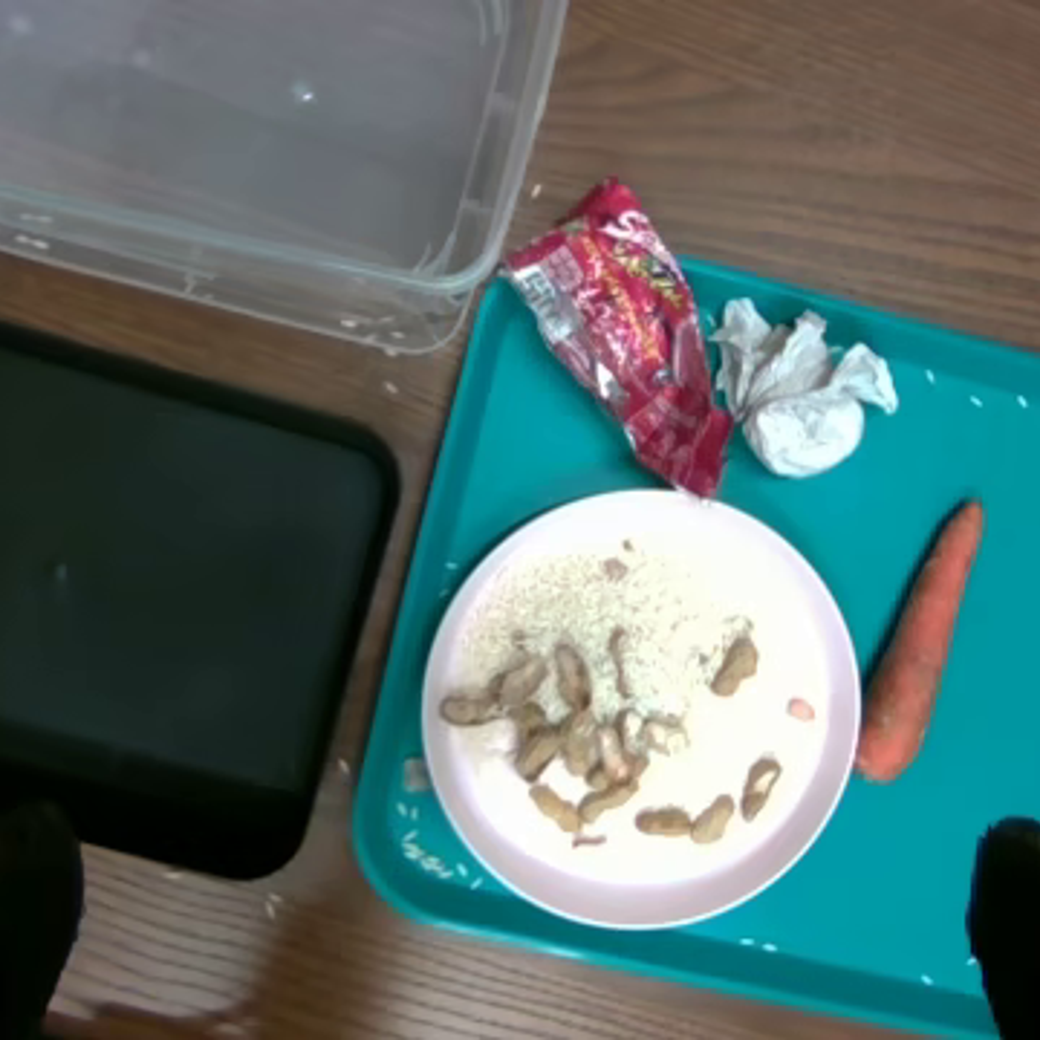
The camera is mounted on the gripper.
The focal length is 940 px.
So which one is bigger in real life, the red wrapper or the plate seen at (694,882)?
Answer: The plate.
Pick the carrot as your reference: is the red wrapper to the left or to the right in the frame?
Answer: Left.
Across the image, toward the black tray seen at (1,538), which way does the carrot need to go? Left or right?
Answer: Left.
